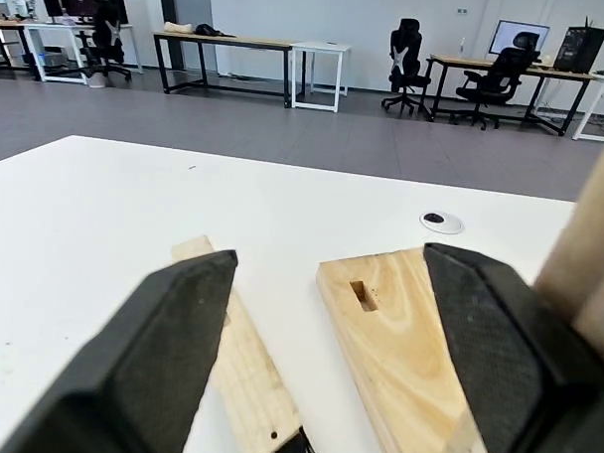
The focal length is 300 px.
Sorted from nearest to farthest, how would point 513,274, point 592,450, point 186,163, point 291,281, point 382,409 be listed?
1. point 592,450
2. point 513,274
3. point 382,409
4. point 291,281
5. point 186,163

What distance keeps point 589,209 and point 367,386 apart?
0.568 feet

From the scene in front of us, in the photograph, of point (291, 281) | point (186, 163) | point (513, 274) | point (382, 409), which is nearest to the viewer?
point (513, 274)

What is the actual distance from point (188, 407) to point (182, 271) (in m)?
0.032

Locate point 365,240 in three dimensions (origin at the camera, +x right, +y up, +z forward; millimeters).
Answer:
(77, -18, 361)

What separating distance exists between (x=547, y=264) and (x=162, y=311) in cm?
8.0

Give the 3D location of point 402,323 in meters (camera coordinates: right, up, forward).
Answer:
(0.079, -0.076, 0.229)

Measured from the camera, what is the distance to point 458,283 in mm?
73

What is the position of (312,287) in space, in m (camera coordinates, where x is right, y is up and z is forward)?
(0.010, -0.058, 0.279)

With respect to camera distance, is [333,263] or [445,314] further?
[333,263]

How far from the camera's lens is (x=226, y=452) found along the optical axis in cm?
16.5

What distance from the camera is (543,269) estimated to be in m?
0.062

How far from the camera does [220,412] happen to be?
183 mm

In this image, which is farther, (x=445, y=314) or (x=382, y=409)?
(x=382, y=409)

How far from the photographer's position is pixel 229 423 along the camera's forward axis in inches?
6.89

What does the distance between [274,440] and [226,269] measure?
130 mm

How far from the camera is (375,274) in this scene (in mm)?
275

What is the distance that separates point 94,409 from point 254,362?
169 mm

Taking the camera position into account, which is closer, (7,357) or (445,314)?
(445,314)

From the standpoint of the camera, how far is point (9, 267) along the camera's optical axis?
295 millimetres

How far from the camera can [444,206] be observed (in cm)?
45.1

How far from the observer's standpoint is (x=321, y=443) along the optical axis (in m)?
0.171

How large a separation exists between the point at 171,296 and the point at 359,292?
0.723ft
